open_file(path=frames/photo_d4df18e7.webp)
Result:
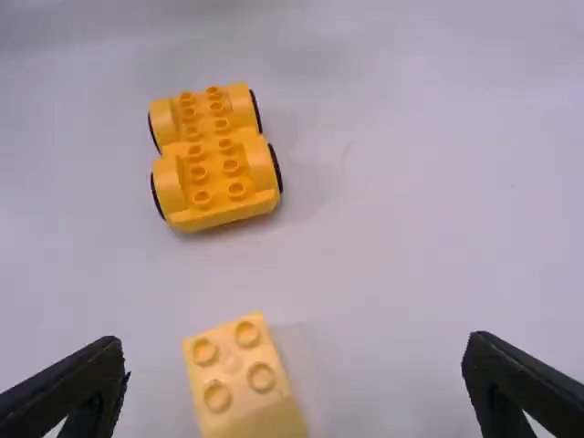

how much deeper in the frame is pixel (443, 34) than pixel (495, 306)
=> ~12.5 centimeters.
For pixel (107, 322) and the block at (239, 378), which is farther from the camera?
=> Pixel (107, 322).
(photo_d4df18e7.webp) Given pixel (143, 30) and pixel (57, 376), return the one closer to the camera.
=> Pixel (57, 376).
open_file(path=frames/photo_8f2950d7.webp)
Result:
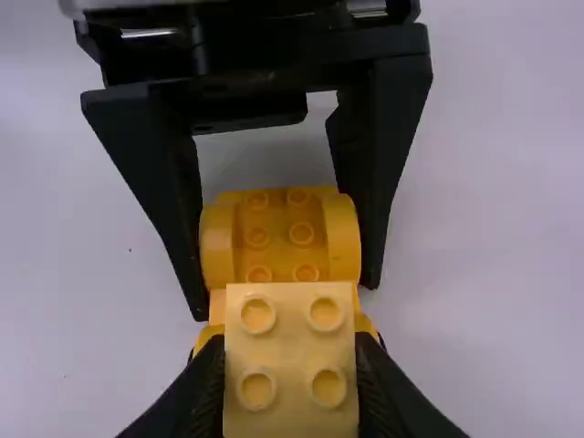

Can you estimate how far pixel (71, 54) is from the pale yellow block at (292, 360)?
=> ~24.7 centimeters.
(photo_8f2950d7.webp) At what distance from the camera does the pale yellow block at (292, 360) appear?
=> ~8.6 centimeters.
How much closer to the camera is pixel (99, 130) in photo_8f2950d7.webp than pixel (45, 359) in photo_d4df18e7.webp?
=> 5.0 centimeters.
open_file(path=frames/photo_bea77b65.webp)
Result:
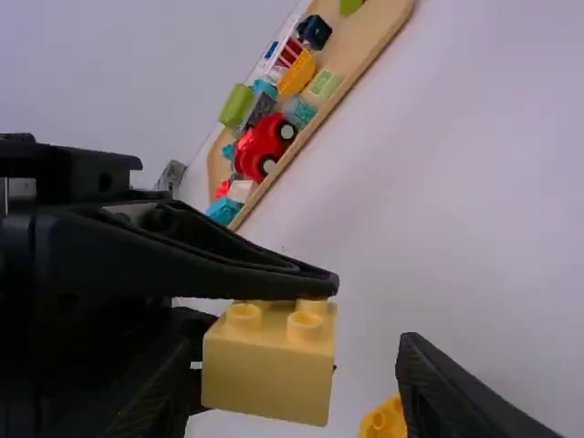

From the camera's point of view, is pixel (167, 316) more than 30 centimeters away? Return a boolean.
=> False
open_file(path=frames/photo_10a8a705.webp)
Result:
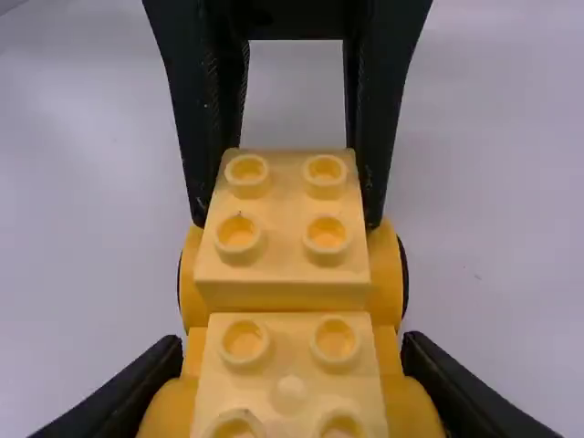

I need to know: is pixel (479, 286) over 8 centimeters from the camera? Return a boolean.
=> True
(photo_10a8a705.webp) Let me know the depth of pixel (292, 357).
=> ~6.4 centimeters.
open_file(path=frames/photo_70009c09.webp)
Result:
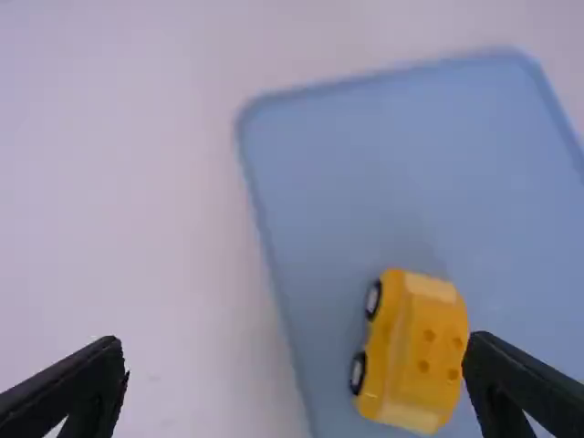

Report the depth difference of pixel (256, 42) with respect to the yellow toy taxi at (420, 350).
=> ~11.4 centimeters.
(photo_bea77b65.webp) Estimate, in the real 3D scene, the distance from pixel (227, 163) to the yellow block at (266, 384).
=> ~55.1 centimeters.
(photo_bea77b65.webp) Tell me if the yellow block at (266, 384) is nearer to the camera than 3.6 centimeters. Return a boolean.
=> False
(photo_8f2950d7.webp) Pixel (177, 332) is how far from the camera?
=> ~13.6 centimeters.
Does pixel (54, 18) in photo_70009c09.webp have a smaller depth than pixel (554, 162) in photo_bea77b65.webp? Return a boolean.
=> False
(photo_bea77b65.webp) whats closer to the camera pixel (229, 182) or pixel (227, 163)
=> Pixel (229, 182).
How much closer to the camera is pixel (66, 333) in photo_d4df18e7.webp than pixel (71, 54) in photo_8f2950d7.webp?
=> 7.4 centimeters.
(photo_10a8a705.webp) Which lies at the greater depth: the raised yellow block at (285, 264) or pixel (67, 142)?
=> Pixel (67, 142).
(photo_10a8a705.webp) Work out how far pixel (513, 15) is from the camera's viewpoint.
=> ~27.7 centimeters.
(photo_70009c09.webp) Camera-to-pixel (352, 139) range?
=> ~28.5 centimeters.
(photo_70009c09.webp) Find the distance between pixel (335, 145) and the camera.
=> ~28.3 centimeters.
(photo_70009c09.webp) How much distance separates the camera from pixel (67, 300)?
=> ~24.7 centimeters.
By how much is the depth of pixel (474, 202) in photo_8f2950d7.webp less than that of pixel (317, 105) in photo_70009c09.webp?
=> 12.6 centimeters.
